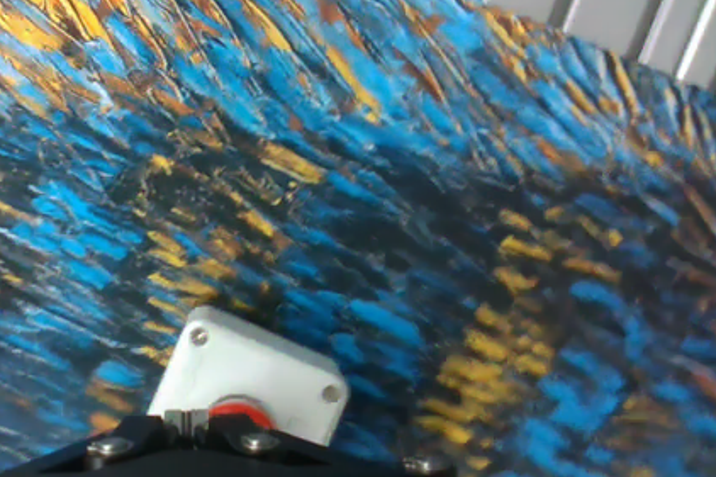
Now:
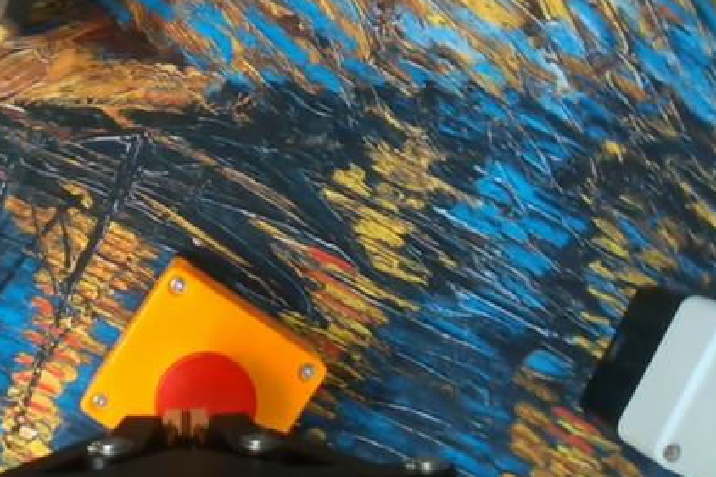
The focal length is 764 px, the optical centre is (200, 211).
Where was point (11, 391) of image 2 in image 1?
out of view
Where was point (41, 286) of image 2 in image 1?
out of view
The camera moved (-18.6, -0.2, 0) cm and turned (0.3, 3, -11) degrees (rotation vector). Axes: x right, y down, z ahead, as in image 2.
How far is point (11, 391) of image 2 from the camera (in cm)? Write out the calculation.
In image 1: out of view, so can't triangulate
Depth by eye: about 38.0 cm
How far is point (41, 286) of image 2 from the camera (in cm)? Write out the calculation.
In image 1: out of view, so can't triangulate
Depth by eye: about 37.7 cm
